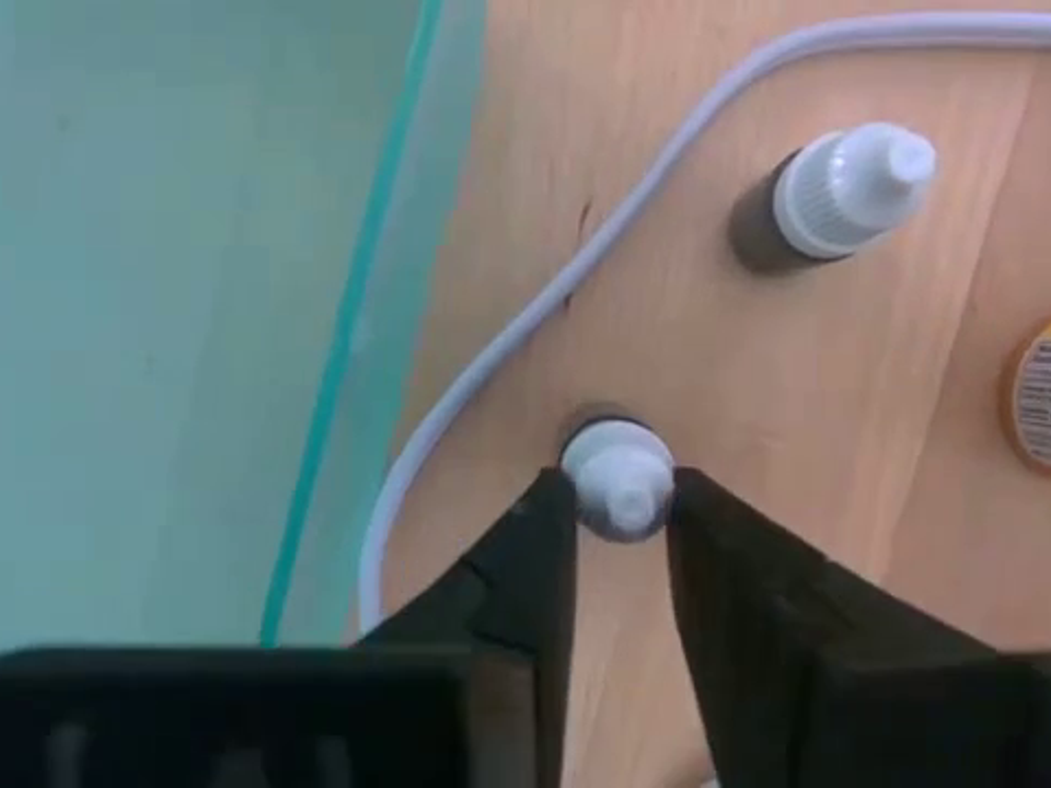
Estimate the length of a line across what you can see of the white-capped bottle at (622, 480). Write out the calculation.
Actual span ≈ 1.9 cm
Endpoints: (601, 421), (644, 539)
Span in the image = √((644 − 601)² + (539 − 421)²) = 126 px
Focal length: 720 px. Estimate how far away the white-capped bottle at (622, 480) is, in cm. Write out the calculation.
Distance = focal length × actual span ÷ span in the image = 720 × 1.9 ÷ 126 = 10.9 cm
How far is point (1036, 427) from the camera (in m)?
0.130
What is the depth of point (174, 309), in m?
0.138
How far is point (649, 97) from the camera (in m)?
0.134
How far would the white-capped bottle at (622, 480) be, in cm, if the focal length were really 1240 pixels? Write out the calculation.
Distance = focal length × actual span ÷ span in the image = 1240 × 1.9 ÷ 126 = 18.7 cm
